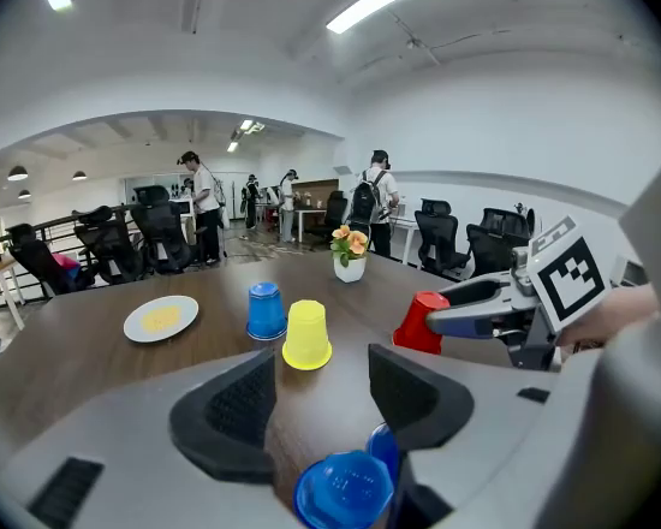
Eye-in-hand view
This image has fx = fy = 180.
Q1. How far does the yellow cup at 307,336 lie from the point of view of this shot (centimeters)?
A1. Approximately 22.2 centimeters.

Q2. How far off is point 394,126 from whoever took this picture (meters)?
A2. Estimated at 2.200 meters.

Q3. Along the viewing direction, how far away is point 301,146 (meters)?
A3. About 3.970 meters.

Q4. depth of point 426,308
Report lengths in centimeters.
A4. It's 20.5 centimeters away.

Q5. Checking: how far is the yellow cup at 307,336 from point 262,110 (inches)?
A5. About 114.0 inches, straight-line.

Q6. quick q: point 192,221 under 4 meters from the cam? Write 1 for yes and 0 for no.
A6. 1

